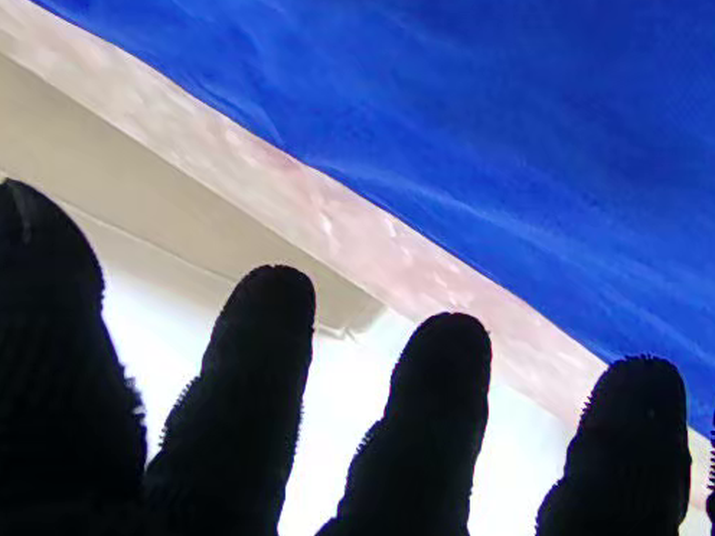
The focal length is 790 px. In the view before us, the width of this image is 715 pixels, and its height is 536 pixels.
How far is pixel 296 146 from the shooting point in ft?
1.071

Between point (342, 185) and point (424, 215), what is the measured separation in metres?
0.052

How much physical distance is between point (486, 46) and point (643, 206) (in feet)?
0.219

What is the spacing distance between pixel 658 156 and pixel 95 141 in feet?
1.188

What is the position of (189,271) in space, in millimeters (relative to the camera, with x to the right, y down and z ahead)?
(-98, 1, 453)

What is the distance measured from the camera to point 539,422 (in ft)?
1.446

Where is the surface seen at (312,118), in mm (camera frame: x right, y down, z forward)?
(-18, -58, 303)

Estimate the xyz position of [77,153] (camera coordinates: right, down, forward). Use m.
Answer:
(-0.175, -0.072, 0.474)

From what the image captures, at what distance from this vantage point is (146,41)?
32.8 centimetres

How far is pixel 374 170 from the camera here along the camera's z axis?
31.2 cm

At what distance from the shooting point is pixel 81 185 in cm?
46.3

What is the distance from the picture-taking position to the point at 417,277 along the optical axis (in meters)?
0.382

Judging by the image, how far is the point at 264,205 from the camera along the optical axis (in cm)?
43.2

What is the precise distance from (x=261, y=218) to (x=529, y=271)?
190 millimetres

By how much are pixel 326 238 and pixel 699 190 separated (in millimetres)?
227

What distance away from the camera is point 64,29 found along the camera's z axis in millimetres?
389

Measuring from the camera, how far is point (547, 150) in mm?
241

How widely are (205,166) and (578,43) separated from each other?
273 millimetres
